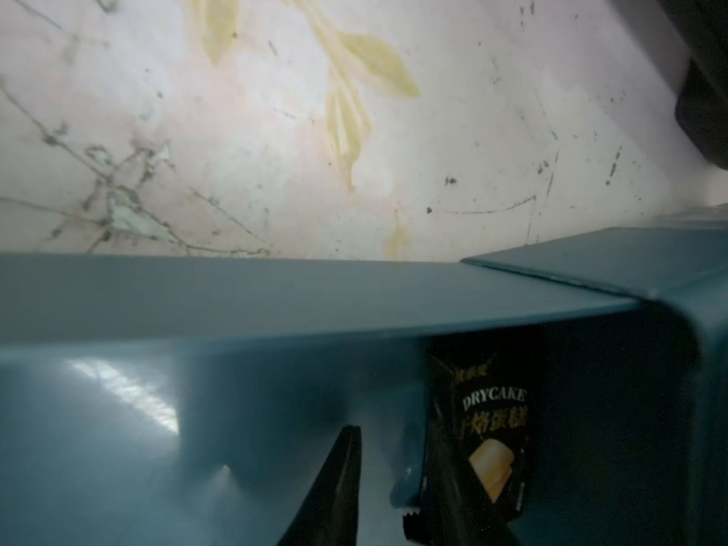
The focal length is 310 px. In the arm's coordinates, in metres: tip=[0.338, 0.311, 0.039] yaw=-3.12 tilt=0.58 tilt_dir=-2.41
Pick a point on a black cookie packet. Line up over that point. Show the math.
Black cookie packet: at (494, 424)
Where the gripper would land: (373, 415)
Gap right in the image ≈ 0.038 m
Gap up in the image ≈ -0.003 m
Image right, in the arm's axes = (cos(yaw), sin(yaw)) = (cos(-3.12), sin(-3.12)) = (-1.000, -0.022)
Image up, in the arm's axes = (-sin(yaw), cos(yaw)) = (0.022, -1.000)
Move = gap right * image right + gap up * image up = 0.038 * (-1.000, -0.022) + (-0.003) * (0.022, -1.000) = (-0.038, 0.002) m
Target = tip + move = (0.338, 0.311) + (-0.038, 0.002) = (0.300, 0.313) m
Length of the move = sqrt((-0.038)^2 + 0.002^2) = 0.038 m
Already lined up (within 0.02 m)? 0.038 >= 0.02, so no
